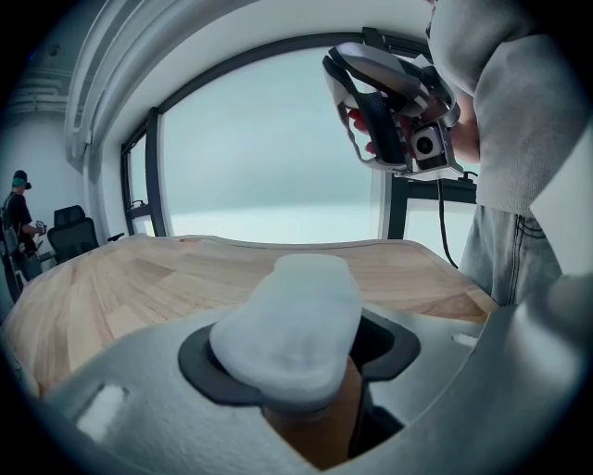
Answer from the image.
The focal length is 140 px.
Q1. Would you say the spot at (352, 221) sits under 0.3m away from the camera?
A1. No

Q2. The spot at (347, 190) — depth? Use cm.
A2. The camera is 63.7cm from the spot at (347, 190).

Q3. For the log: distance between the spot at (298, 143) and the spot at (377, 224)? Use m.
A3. Best guess: 0.563m.

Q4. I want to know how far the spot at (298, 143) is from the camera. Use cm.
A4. Around 61.3cm.

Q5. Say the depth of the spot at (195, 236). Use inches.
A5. It's roughly 17.8in from the lens.

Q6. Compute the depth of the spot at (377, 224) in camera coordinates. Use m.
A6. Estimated at 0.656m.

